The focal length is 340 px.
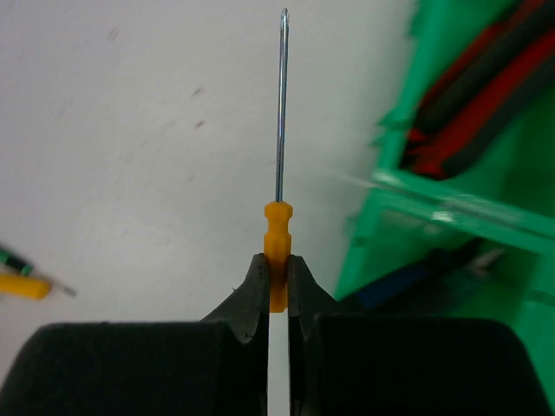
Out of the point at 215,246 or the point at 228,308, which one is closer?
the point at 228,308

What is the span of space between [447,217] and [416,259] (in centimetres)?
7.4

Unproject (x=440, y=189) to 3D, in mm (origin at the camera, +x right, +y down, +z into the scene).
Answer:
(95, -13, 203)

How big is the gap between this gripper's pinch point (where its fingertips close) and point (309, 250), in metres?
0.145

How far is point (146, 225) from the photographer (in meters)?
0.302

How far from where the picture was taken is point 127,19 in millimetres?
286

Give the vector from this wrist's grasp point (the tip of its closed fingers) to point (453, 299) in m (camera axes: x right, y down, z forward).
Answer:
(0.109, 0.032, 0.061)

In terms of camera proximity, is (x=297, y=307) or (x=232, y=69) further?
(x=232, y=69)

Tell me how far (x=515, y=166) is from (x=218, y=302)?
0.268 meters

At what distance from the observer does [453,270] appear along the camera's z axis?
226 millimetres

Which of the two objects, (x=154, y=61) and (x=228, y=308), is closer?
(x=228, y=308)

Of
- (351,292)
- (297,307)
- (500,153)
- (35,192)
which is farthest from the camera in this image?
(35,192)

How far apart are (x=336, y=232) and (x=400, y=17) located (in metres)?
0.179

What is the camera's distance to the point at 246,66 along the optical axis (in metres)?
0.281

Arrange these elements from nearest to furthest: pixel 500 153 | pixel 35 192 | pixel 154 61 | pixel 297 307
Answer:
pixel 297 307, pixel 500 153, pixel 154 61, pixel 35 192

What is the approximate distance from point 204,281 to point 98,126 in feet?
0.540

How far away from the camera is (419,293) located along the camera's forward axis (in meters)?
0.211

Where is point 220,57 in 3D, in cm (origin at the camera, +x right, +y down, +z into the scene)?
(-5.1, -12.7, 28.3)

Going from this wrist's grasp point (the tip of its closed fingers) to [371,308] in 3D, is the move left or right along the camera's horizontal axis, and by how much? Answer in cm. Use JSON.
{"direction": "right", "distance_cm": 5.5}

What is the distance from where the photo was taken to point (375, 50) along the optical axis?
0.889 ft

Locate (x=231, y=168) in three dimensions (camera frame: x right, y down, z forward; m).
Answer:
(-0.043, -0.036, 0.290)

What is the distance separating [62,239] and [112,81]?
150 millimetres

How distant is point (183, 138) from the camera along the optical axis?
0.956 ft

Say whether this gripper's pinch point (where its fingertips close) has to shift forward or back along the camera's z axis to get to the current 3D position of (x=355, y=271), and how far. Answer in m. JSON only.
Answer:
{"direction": "forward", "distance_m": 0.064}

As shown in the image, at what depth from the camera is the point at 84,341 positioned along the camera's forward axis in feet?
0.108

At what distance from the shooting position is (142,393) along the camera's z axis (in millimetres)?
30

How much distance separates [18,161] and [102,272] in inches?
4.99
